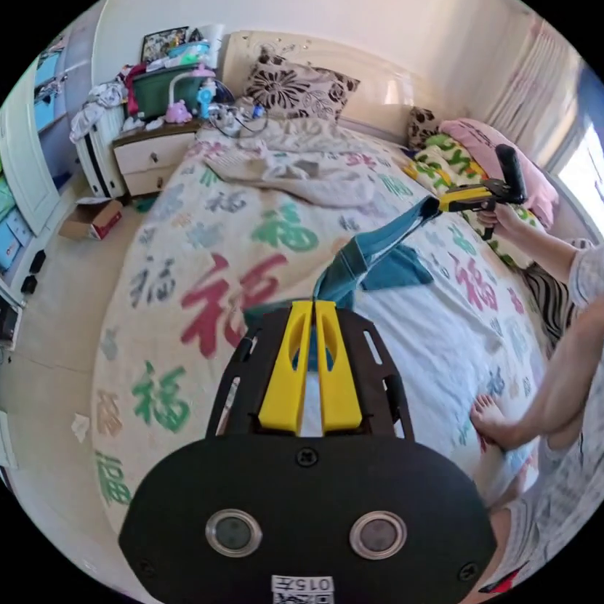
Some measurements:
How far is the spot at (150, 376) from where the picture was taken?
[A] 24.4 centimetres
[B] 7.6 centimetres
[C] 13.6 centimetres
A
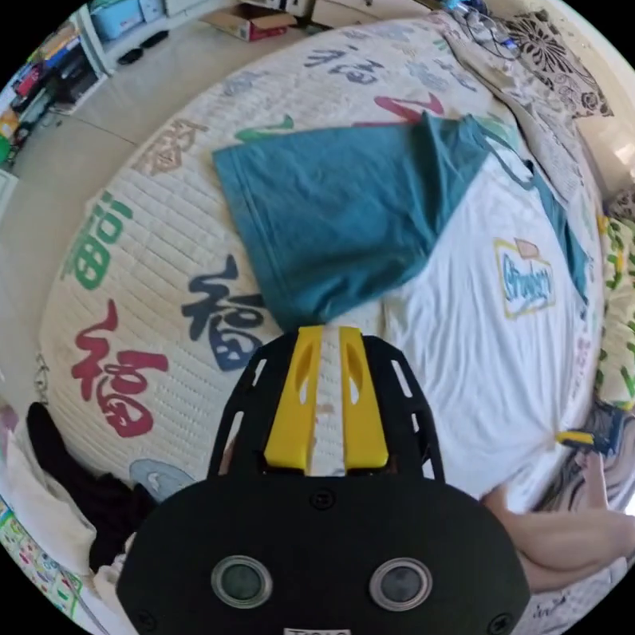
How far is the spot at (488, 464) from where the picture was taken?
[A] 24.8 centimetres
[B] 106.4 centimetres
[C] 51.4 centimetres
A
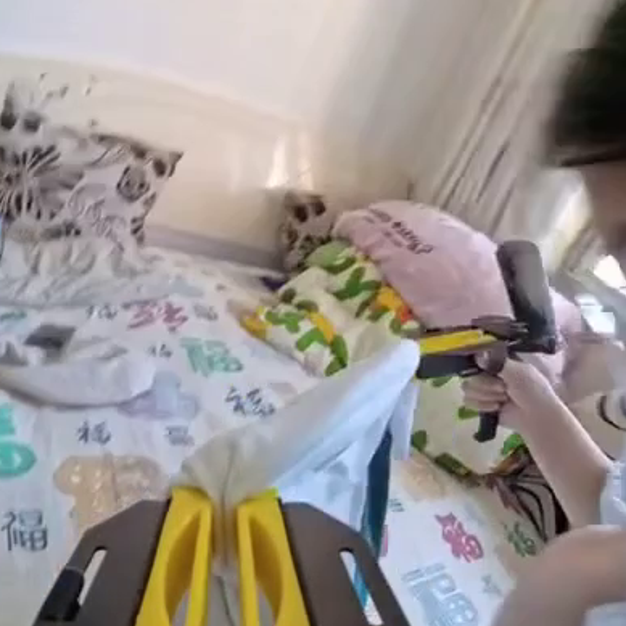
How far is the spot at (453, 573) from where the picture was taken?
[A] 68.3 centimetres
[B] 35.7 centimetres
A
